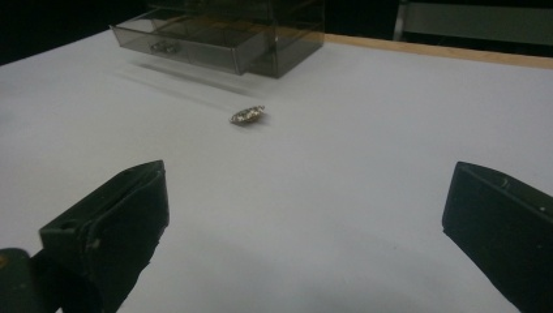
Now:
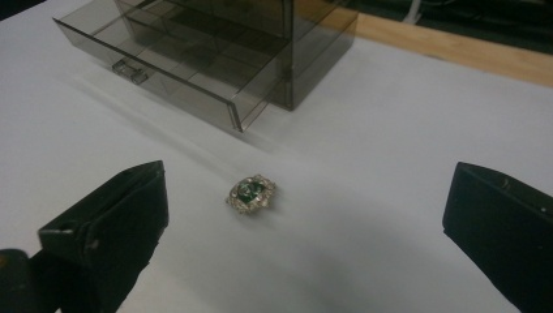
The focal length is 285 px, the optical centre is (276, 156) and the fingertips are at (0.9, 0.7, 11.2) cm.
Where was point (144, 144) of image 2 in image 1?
[168, 101]
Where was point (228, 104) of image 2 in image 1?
[231, 49]
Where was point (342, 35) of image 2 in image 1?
[313, 33]
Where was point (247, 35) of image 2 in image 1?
[244, 24]
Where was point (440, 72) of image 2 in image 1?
[387, 56]
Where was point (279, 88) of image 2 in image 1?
[267, 59]
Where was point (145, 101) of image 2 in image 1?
[170, 80]
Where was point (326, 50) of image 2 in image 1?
[302, 38]
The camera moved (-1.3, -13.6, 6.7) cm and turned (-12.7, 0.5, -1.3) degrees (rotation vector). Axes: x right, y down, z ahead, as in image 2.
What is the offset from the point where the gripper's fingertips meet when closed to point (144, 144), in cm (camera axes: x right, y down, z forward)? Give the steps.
Match in image 1: (168, 101)
Lens distortion: small
Without the rotation = (168, 101) rotated by (12.7, -0.5, 1.3) degrees = (159, 28)
Shift in y = 28 - 144 = -116 px
Pixels from centre = 28 - 156 = -128 px
Depth = (focal length * move down - pixels from centre * move ahead) / shift = (285 * (-13.6) - (-128) * 6.7) / (-116) = (-3876 - (-857.6)) / (-116) = -3018.4 / (-116) = 26.0 cm
Right of the camera = (x - centre x) * depth / focal length = (144 - 276) * 26.0 / 285 = -12.0 cm
Down from the camera = (y - centre y) * depth / focal length = (144 - 156) * 26.0 / 285 = -1.1 cm
From the fingertips = (right, down, depth) - fingertips = (-12.0, -1.1, 26.0) - (0.9, 0.7, 11.2) = (-12.9, -1.8, 14.8) cm
Between the fingers? no
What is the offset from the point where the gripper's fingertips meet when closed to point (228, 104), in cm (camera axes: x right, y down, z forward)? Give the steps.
Match in image 1: (231, 49)
Lens distortion: small
Without the rotation = (231, 49) rotated by (12.7, -0.5, 1.3) degrees = (226, -33)
Shift in y = -33 - 104 = -137 px
Pixels from centre = -33 - 156 = -189 px
Depth = (focal length * move down - pixels from centre * move ahead) / shift = (285 * (-13.6) - (-189) * 6.7) / (-137) = (-3876 - (-1266.3)) / (-137) = -2609.7 / (-137) = 19.0 cm
Right of the camera = (x - centre x) * depth / focal length = (228 - 276) * 19.0 / 285 = -3.2 cm
Down from the camera = (y - centre y) * depth / focal length = (104 - 156) * 19.0 / 285 = -3.5 cm
From the fingertips = (right, down, depth) - fingertips = (-3.2, -3.5, 19.0) - (0.9, 0.7, 11.2) = (-4.1, -4.2, 7.8) cm
Between the fingers? no
